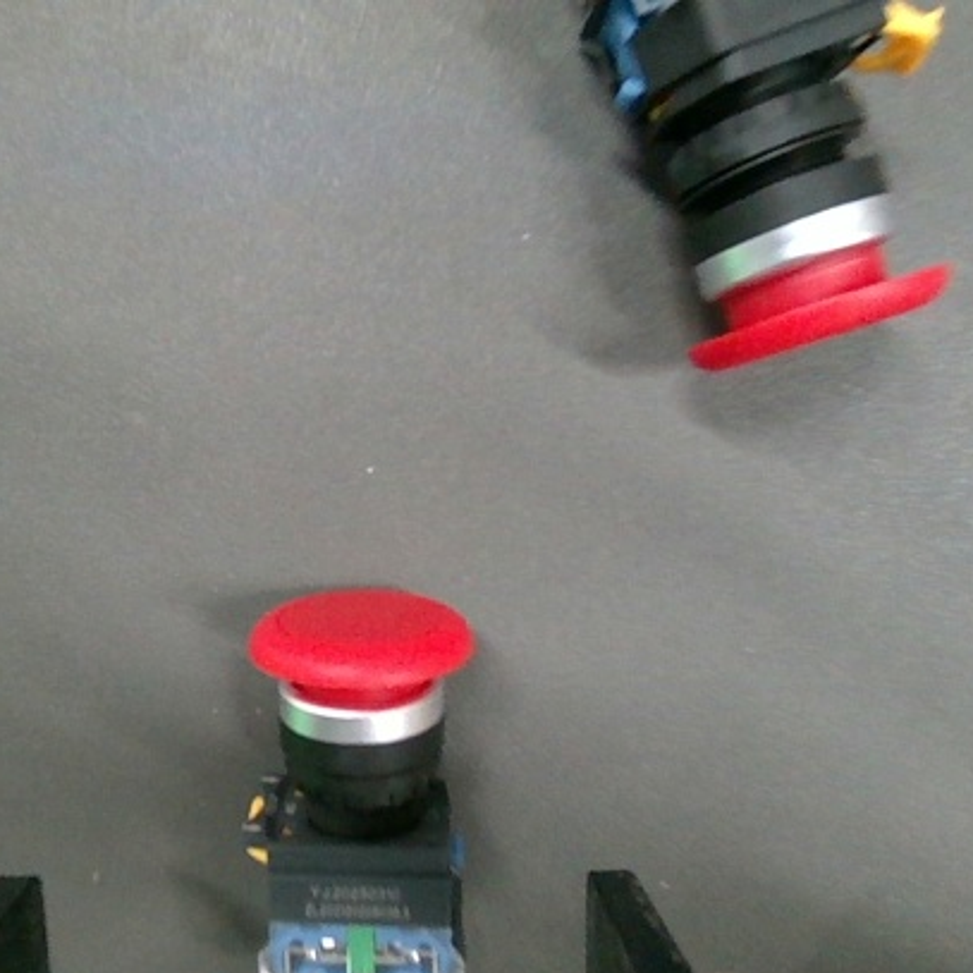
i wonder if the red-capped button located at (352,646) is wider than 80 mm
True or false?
False
